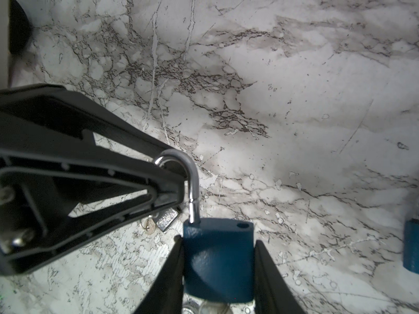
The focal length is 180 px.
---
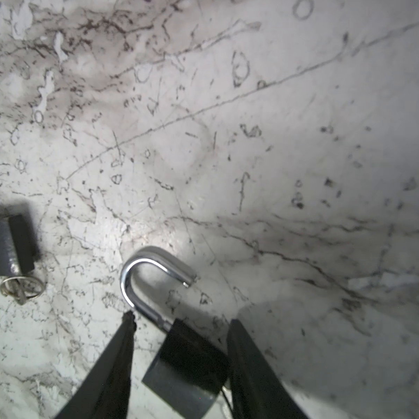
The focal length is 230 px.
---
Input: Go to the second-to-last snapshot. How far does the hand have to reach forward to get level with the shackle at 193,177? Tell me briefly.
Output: Roughly 17 millimeters.
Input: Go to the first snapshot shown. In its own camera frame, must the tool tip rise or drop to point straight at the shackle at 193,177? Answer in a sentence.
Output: I'd say up.
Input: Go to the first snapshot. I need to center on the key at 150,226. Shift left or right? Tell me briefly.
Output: Easy: left.
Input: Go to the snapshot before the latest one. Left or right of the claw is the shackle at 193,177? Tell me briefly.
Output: Left, as far as I can tell.
